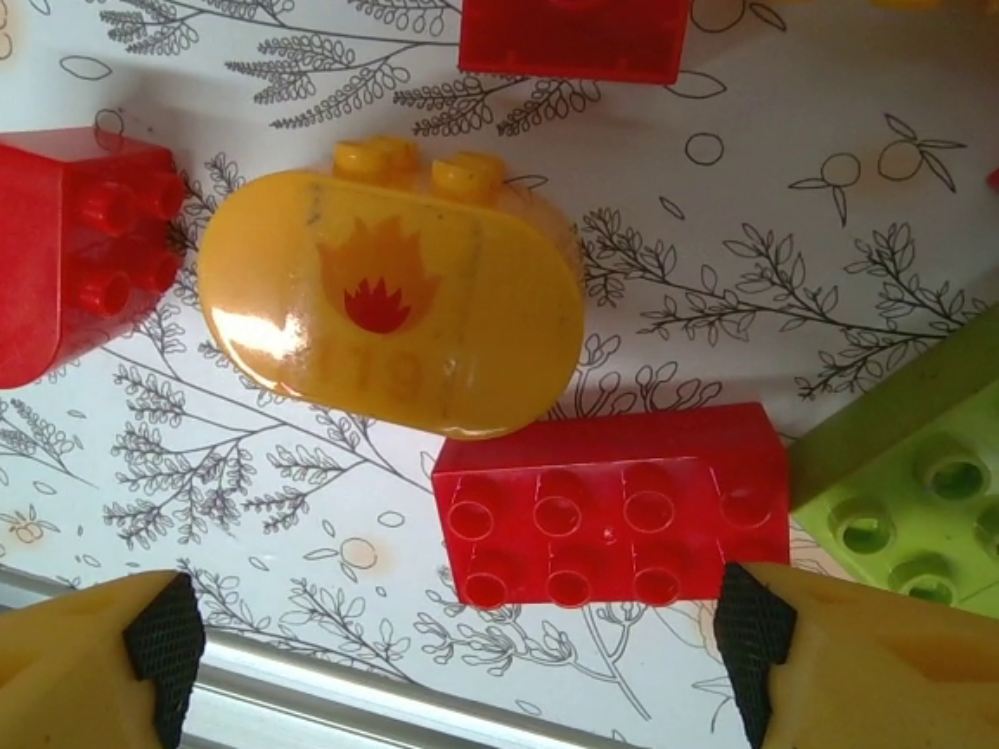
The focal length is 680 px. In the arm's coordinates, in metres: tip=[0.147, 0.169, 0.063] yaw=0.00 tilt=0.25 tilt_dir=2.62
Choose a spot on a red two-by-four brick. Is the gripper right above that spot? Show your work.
Red two-by-four brick: at (610, 505)
Where the gripper would land: (497, 471)
Offset right in the picture ≈ 0.021 m
Offset up in the picture ≈ -0.006 m
Picture right, in the arm's axes = (cos(yaw), sin(yaw)) = (cos(0.00), sin(0.00)) = (1.000, 0.000)
Picture up, in the arm's axes = (-sin(yaw), cos(yaw)) = (0.000, 1.000)
Move = offset right · picture right + offset up · picture up = 0.021 · (1.000, 0.000) + (-0.006) · (0.000, 1.000) = (0.021, -0.006) m
New position = tip + move = (0.147, 0.169) + (0.021, -0.006) = (0.168, 0.163) m
Distance to move = √(0.021² + (-0.006)²) = 0.022 m
Lined up (within 0.02 m)? 0.022 ≥ 0.02, so no
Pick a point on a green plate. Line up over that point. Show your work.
Green plate: at (913, 480)
Where the gripper would land: (497, 471)
Offset right in the picture ≈ 0.070 m
Offset up in the picture ≈ 0.005 m
Picture right, in the arm's axes = (cos(yaw), sin(yaw)) = (cos(0.00), sin(0.00)) = (1.000, 0.000)
Picture up, in the arm's axes = (-sin(yaw), cos(yaw)) = (0.000, 1.000)
Move = offset right · picture right + offset up · picture up = 0.070 · (1.000, 0.000) + 0.005 · (0.000, 1.000) = (0.070, 0.005) m
New position = tip + move = (0.147, 0.169) + (0.070, 0.005) = (0.217, 0.174) m
Distance to move = √(0.070² + 0.005²) = 0.070 m
Already lined up (within 0.02 m)? 0.070 ≥ 0.02, so no
